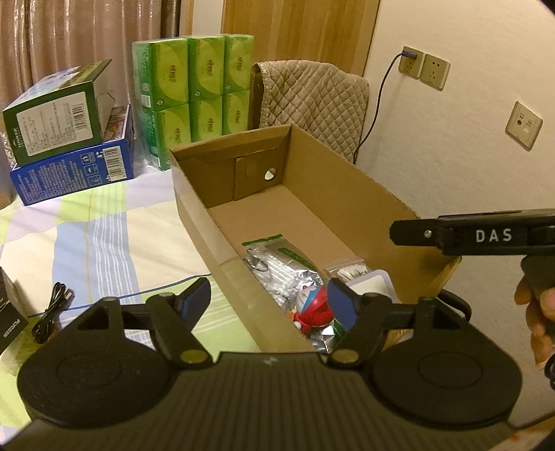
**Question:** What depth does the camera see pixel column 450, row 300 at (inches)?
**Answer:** 14.7 in from the camera.

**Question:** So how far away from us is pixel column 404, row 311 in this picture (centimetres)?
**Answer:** I'd estimate 8.4 cm.

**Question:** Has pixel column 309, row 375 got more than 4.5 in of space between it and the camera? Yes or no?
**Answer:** No

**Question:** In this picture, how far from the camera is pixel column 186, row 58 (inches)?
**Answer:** It's roughly 15.4 in from the lens.

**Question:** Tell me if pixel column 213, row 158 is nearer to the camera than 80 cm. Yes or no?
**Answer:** Yes

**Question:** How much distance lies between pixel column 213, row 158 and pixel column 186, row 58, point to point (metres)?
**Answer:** ~0.217 m

